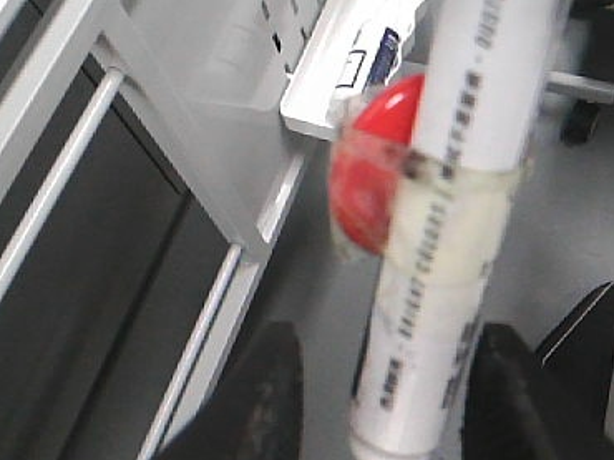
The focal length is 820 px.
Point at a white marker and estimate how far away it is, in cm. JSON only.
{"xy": [505, 0], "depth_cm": 7.9}
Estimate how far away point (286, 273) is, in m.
1.17
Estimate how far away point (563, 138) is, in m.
1.24
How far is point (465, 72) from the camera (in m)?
0.08
